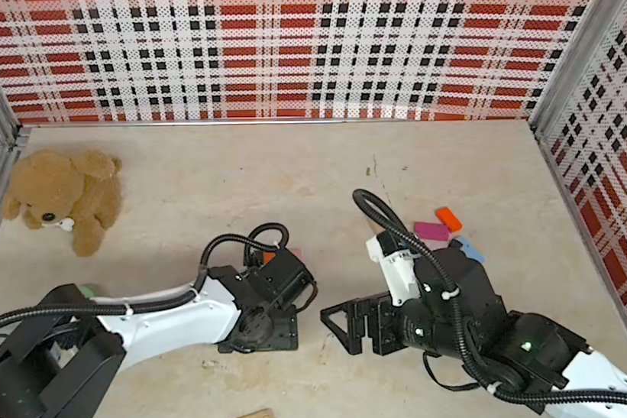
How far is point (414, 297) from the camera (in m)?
0.700
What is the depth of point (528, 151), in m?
1.216
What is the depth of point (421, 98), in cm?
124.9
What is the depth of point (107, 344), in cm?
47.1
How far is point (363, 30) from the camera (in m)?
1.104
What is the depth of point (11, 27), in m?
1.076
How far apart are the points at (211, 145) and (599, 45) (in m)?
0.784
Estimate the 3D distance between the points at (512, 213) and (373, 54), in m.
0.418
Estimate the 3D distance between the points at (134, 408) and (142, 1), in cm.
70.7
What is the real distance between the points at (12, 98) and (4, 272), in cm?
40.5
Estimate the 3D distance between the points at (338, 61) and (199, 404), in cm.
72.1
